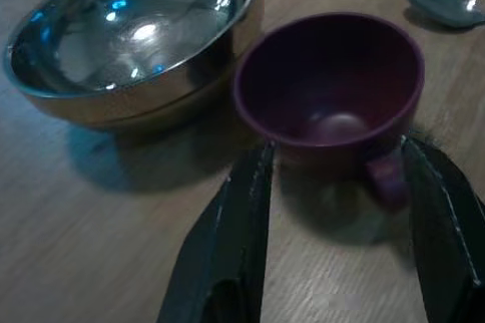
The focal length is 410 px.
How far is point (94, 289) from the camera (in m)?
0.222
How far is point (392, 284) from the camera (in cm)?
20.1
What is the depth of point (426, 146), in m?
0.098
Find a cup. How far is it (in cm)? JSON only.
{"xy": [327, 85], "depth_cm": 27.4}
